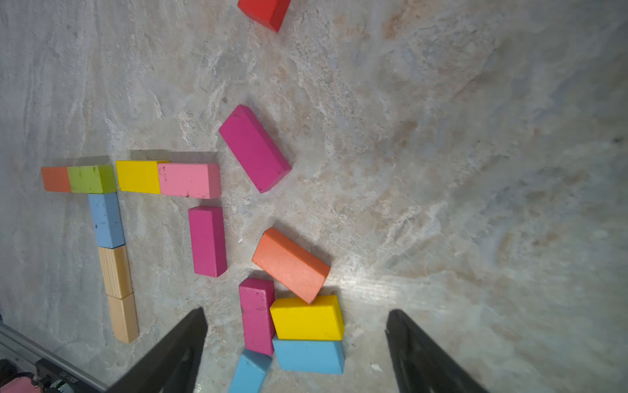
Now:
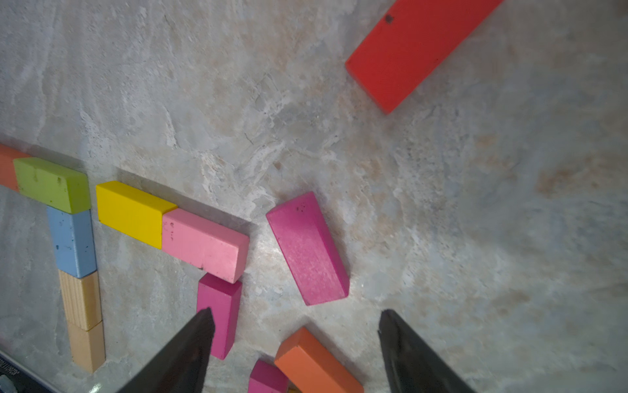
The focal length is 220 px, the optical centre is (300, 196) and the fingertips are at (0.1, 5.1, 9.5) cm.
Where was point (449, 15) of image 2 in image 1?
out of view
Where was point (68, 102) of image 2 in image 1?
[98, 116]
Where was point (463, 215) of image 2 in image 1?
[347, 78]
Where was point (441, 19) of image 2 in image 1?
out of view
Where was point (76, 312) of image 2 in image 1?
[112, 283]
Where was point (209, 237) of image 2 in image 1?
[187, 166]
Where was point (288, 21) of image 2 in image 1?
[209, 3]
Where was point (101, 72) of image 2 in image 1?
[115, 86]
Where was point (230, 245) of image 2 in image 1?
[201, 166]
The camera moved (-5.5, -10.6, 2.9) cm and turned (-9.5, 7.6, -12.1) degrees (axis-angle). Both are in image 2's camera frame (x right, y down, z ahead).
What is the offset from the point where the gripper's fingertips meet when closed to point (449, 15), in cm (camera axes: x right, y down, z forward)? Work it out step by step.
Same point in image 1: out of view, so can't triangulate
Depth ≈ 8.8 cm
Right of the camera ≈ 6.0 cm
Down from the camera ≈ -6.8 cm
Offset = (right, down, depth) − fingertips = (6.0, -6.8, 8.8) − (0.1, 5.1, 9.5) = (5.9, -11.9, -0.7) cm
Between the fingers? no
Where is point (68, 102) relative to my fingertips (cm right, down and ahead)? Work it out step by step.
Same point in image 1: (98, 116)
Lens distortion: small
With the camera's turn undone = (98, 116) rotated by (9.5, -7.6, 12.1) degrees = (42, -2)
Disparity in y = -2 − 102 = -104 px
Pixels from centre = -2 − 196 = -198 px
Depth = (focal length × move down − pixels from centre × move ahead) / disparity = (220 × (-10.6) − (-198) × 2.9) / (-104) = (-2332 − (-574.2)) / (-104) = -1757.8 / (-104) = 16.9 cm
Right of the camera ≈ -17.9 cm
Down from the camera ≈ -6.8 cm
Offset = (right, down, depth) − fingertips = (-17.9, -6.8, 16.9) − (0.1, 5.1, 9.5) = (-18.0, -11.9, 7.4) cm
Between the fingers? no
